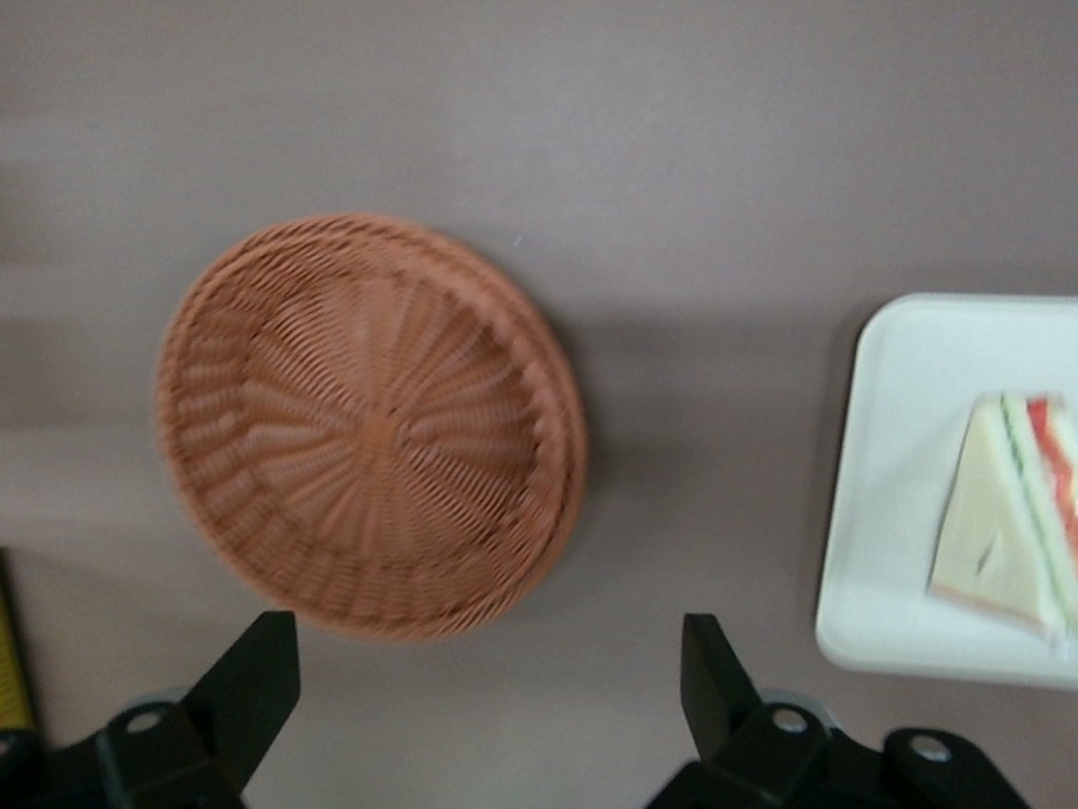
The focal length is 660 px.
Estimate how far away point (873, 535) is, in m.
0.453
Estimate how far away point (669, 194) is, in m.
0.411
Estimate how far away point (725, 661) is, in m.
0.123
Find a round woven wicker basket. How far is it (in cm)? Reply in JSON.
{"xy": [373, 417], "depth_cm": 46.6}
